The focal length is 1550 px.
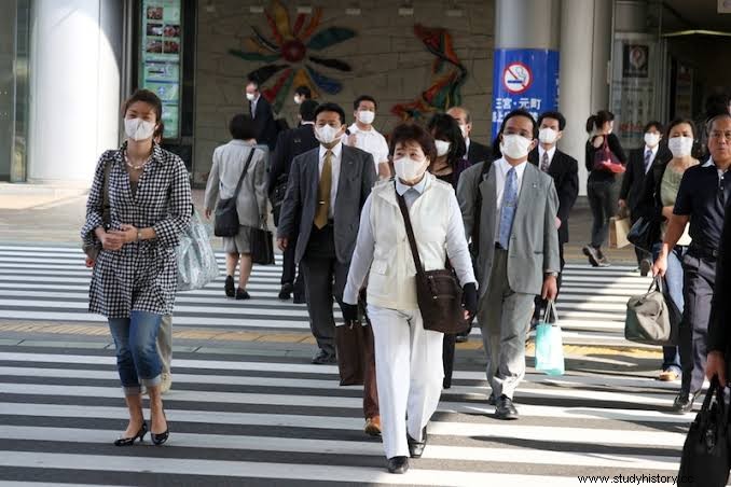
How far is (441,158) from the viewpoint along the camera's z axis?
394 inches

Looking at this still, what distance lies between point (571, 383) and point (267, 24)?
2416 cm

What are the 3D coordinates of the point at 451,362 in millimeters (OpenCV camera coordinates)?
(535, 744, 9672)

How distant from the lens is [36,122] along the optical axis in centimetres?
2873

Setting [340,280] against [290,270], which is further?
[290,270]

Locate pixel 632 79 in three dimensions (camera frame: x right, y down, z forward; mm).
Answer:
(5336, -3288, 30969)

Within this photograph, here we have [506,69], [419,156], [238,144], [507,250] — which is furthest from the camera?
[506,69]

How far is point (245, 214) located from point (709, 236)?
20.7 ft

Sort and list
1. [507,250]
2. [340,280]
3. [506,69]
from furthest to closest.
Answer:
[506,69] → [340,280] → [507,250]

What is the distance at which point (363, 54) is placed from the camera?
3353 cm

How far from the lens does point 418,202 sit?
7625 millimetres

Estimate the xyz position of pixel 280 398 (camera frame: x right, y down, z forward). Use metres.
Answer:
(-0.53, 0.96, 9.61)

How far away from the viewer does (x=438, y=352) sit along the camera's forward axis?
766 centimetres

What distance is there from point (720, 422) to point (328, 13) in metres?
29.3

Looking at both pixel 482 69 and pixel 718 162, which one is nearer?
pixel 718 162

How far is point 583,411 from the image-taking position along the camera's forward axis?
31.0 feet

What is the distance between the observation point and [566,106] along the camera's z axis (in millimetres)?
29000

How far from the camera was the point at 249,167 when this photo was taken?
47.4 feet

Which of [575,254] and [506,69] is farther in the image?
[506,69]

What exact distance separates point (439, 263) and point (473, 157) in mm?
5086

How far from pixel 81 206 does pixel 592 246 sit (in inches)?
389

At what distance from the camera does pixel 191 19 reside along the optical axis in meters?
33.2

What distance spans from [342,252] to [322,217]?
336 millimetres
